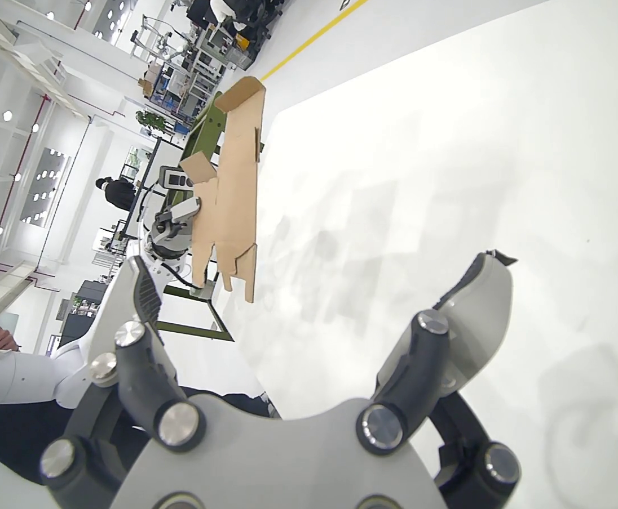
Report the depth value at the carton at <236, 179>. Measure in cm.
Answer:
29.2 centimetres.
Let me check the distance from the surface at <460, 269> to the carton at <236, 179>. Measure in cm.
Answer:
25.2 centimetres.
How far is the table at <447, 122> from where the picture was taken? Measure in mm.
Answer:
318 millimetres.
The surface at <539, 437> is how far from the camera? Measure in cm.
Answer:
19.6 centimetres.
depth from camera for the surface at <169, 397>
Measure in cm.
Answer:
6.4 centimetres.
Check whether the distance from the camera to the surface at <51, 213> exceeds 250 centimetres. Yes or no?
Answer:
Yes.
